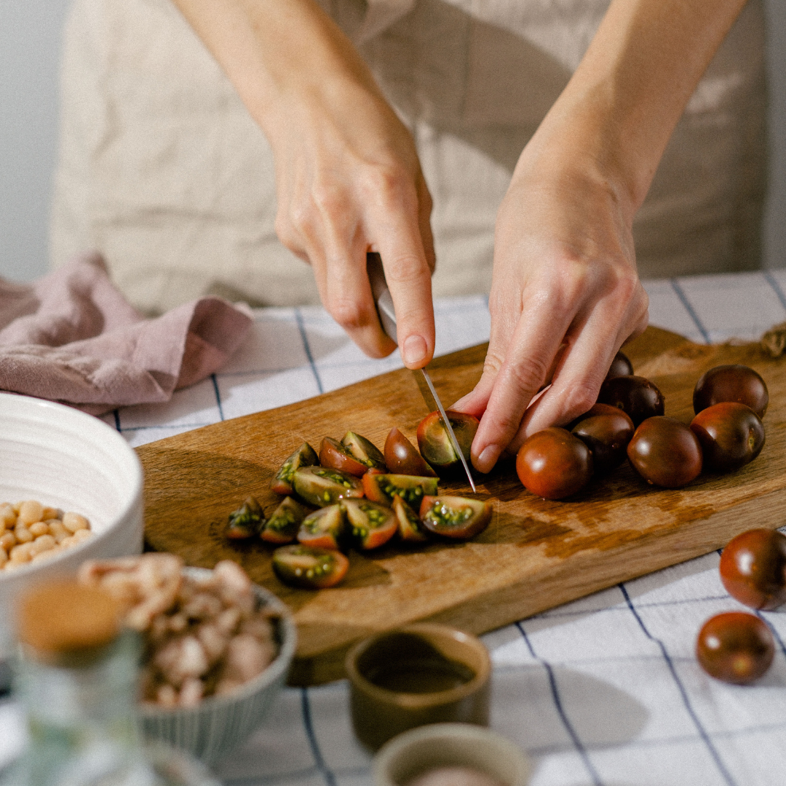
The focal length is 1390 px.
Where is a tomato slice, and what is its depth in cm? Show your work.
Position in the image: (399, 487)
Edges: (363, 487), (436, 488)
Size in pixels = √((436 − 363)² + (488 − 487)²) = 73 px
Actual size ≈ 3.7 cm
Depth = focal length × actual size ÷ size in pixels = 1390 × 3.7 ÷ 73 = 70.5 cm
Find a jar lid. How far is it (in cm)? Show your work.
Position in the image: (67, 618)
Edges: (17, 618), (119, 618)
Size in pixels = 119 − 17 = 102 px
Actual size ≈ 3.3 cm
Depth = focal length × actual size ÷ size in pixels = 1390 × 3.3 ÷ 102 = 45.0 cm
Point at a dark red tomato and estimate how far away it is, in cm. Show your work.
Position in the image: (735, 648)
Edges: (696, 641), (774, 653)
Size in pixels = √((774 − 696)² + (653 − 641)²) = 79 px
Actual size ≈ 3.4 cm
Depth = focal length × actual size ÷ size in pixels = 1390 × 3.4 ÷ 79 = 59.8 cm
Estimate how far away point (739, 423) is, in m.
0.74
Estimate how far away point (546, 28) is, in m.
1.03
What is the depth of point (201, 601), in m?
0.53
